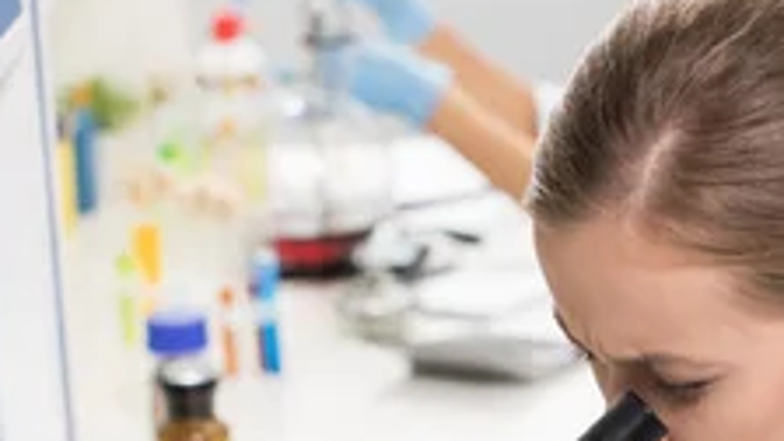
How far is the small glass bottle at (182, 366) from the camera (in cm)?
209.6
